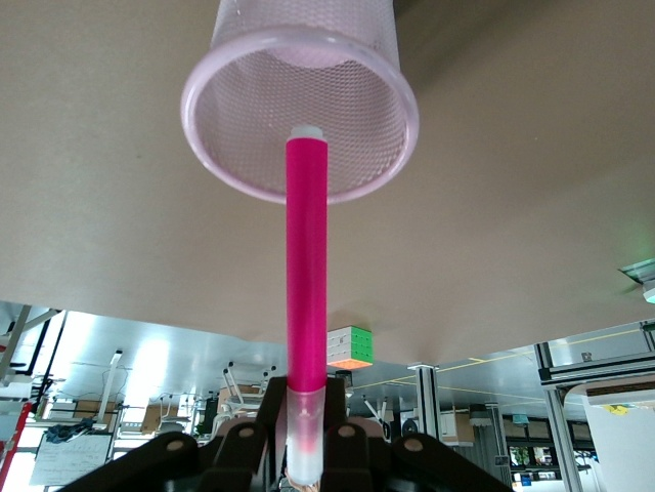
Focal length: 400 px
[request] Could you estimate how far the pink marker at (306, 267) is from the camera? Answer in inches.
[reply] The camera is 5.4 inches from the pink marker at (306, 267).
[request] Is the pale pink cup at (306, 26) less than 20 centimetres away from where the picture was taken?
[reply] yes
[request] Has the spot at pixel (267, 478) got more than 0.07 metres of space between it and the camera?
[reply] yes
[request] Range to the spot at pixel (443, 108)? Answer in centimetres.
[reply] Depth: 25.8 centimetres.
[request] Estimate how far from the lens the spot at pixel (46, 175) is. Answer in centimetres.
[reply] Looks like 32.1 centimetres.
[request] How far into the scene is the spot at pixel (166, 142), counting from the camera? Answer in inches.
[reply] I'd say 11.3 inches.
